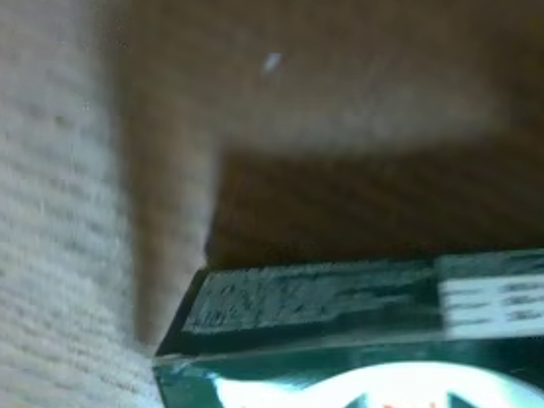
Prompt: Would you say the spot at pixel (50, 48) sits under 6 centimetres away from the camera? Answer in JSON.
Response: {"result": false}

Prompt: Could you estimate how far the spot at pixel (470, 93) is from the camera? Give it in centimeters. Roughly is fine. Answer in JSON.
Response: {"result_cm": 9}

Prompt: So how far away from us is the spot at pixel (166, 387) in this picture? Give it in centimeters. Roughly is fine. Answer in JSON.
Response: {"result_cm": 8}

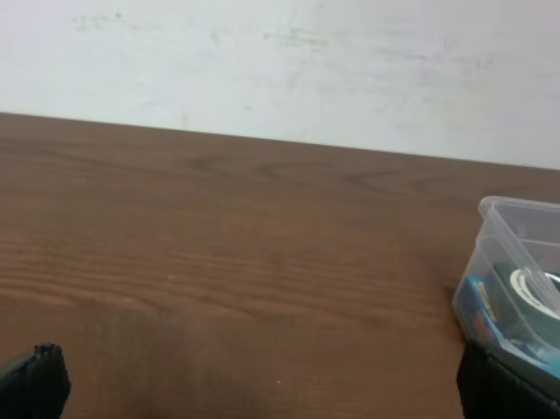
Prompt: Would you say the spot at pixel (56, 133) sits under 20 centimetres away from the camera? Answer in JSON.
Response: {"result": false}

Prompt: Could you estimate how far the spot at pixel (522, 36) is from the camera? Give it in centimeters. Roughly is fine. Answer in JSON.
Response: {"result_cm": 56}

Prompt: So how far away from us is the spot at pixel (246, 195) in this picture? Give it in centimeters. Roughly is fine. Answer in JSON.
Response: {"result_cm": 47}

